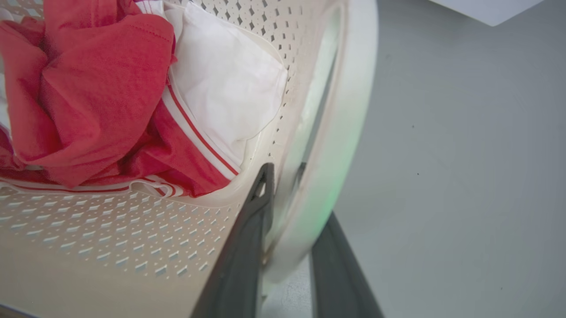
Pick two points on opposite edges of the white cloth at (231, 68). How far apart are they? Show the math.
Actual span ≈ 10.2 cm
Endpoints: (173, 91), (270, 54)
Span in the image = √((270 - 173)² + (91 - 54)²) = 104 px
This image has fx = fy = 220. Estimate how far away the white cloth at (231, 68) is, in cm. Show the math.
Depth = focal length · actual span / span in the image = 220 · 10.2 / 104 = 21.6 cm
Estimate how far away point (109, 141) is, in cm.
18.1
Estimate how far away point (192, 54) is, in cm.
21.4
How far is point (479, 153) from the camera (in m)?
0.231
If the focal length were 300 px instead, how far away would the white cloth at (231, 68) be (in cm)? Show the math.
Depth = focal length · actual span / span in the image = 300 · 10.2 / 104 = 29.4 cm
